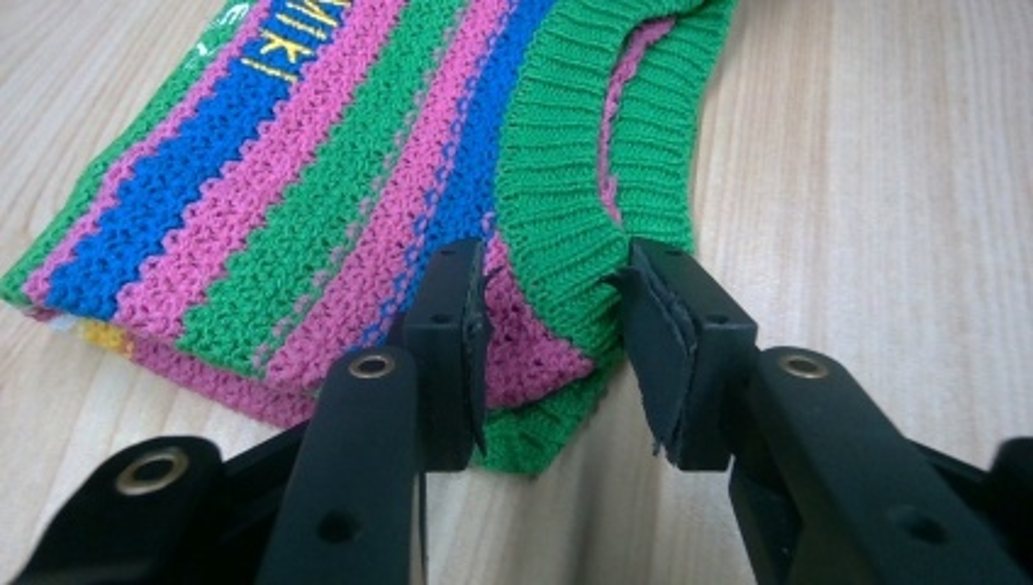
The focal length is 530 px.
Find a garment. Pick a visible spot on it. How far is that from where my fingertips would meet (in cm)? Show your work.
Where the fingertips would meet: at (564, 302), depth ≈ 11.2 cm
Garment: at (366, 193), depth ≈ 11.0 cm
Forward = object depth − fingertip depth = 11.0 − 11.2 = -0.2 cm
Right of the fingertips ≈ -4.1 cm
Down from the fingertips ≈ -2.3 cm
Distance = √(forward² + right² + down²) = √((-0.2)² + (-4.1)² + (-2.3)²) = 4.7 cm
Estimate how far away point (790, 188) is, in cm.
12.6
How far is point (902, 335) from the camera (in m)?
0.108
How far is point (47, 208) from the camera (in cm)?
14.7
